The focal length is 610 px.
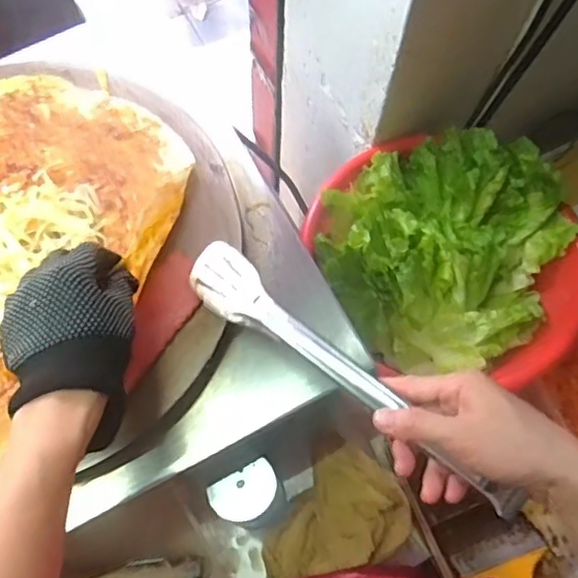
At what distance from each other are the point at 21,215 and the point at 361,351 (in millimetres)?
307

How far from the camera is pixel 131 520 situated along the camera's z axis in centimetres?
63.6

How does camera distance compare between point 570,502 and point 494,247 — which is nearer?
point 570,502

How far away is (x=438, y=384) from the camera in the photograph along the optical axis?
0.418m

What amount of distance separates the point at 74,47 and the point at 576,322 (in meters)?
2.505

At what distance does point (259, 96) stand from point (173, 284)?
2.233 feet

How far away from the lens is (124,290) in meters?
0.412

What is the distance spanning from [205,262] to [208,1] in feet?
6.814

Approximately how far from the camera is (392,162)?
2.190 ft

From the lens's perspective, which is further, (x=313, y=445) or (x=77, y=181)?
(x=313, y=445)

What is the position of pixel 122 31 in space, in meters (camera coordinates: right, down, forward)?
(-0.723, -1.117, 2.607)

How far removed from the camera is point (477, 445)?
14.83 inches

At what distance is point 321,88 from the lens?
2.446 feet

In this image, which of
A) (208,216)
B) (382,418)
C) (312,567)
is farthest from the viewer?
(312,567)

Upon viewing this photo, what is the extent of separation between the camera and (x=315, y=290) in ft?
1.729

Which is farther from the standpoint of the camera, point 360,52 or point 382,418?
point 360,52

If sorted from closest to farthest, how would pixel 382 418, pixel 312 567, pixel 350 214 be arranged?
pixel 382 418, pixel 312 567, pixel 350 214

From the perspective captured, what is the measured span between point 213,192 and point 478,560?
1.412 ft

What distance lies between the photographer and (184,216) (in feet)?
1.716

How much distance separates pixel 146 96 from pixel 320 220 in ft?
0.727

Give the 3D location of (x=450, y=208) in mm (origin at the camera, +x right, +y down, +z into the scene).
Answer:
(172, -87, 671)

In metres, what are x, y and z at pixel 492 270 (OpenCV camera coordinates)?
(0.216, -0.020, 0.668)

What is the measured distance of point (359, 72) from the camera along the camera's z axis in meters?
0.632
